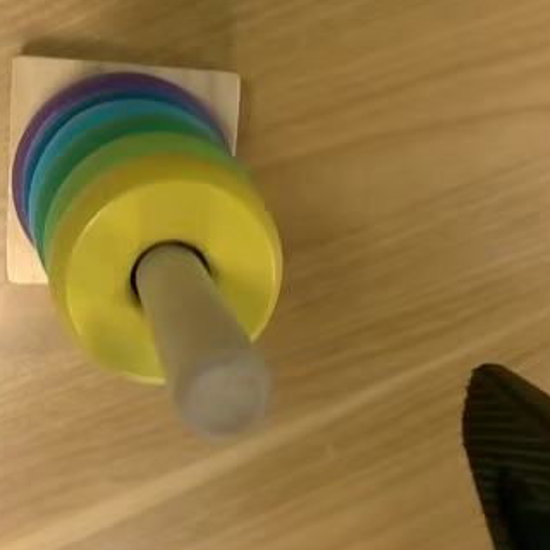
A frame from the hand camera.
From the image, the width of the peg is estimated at 14 mm.
